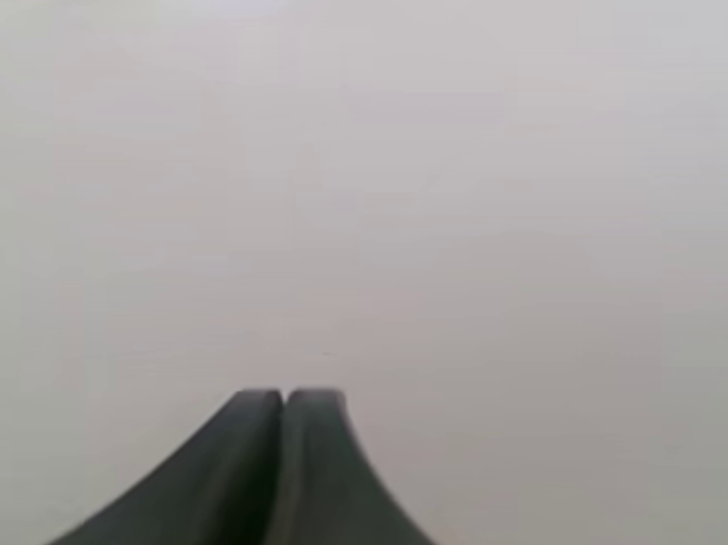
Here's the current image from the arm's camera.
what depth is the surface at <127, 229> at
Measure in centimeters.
Roughly 45.6 cm.
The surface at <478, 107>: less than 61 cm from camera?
Yes.
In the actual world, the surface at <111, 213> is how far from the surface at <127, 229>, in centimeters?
Roughly 1.2 cm.
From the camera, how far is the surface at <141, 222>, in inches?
Roughly 18.0 in.
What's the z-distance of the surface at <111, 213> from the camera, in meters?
Roughly 0.455 m.
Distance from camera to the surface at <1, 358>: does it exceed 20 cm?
Yes.
